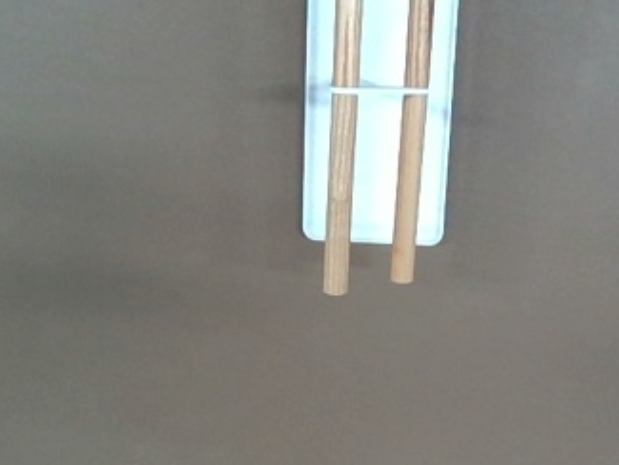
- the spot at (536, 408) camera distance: 58.0 cm
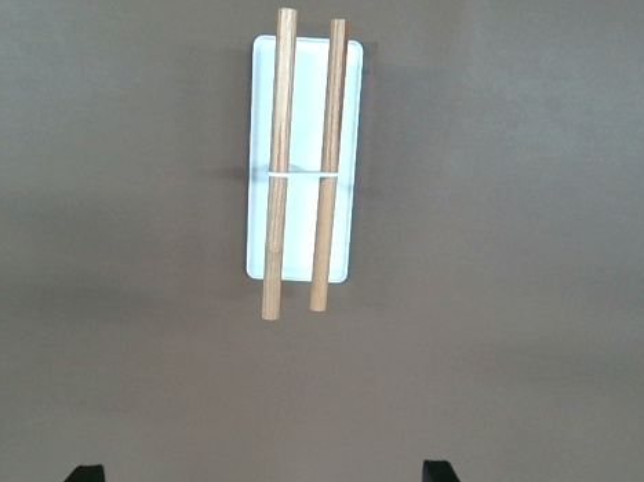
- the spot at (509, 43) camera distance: 53.4 cm
